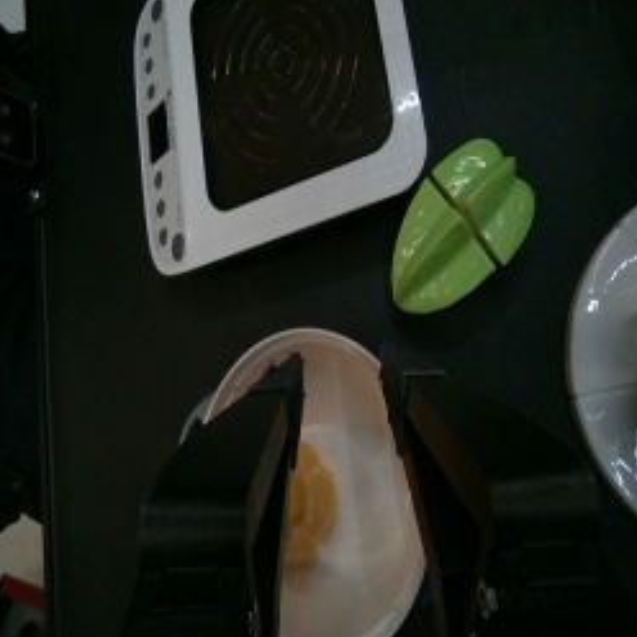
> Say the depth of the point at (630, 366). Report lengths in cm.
22.1 centimeters
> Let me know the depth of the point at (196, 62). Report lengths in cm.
30.9 centimeters
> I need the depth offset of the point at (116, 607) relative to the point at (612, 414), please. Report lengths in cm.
8.9 centimeters
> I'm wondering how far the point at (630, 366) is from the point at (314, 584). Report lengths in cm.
21.2 centimeters
